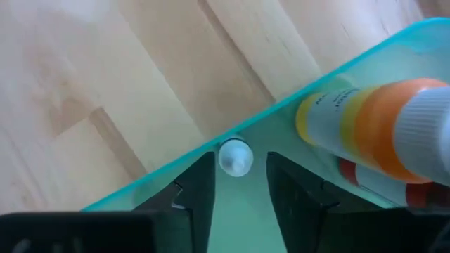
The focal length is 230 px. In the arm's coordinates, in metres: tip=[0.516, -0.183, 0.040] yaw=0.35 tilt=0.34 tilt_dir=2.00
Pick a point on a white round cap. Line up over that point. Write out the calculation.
White round cap: at (235, 157)
Spot straight below the gripper: (247, 165)
Offset right in the image ≈ -0.005 m
Offset up in the image ≈ 0.003 m
Image right, in the arm's axes = (cos(yaw), sin(yaw)) = (cos(0.35), sin(0.35)) = (0.939, 0.343)
Image up, in the arm's axes = (-sin(yaw), cos(yaw)) = (-0.343, 0.939)
Move = offset right × image right + offset up × image up = -0.005 × (0.939, 0.343) + 0.003 × (-0.343, 0.939) = (-0.006, 0.001) m
Goal = tip + move = (0.516, -0.183) + (-0.006, 0.001) = (0.510, -0.182) m
Length of the move = √((-0.006)² + 0.001²) = 0.006 m
Lined up before moving (within 0.02 m)? 0.006 < 0.02, so yes
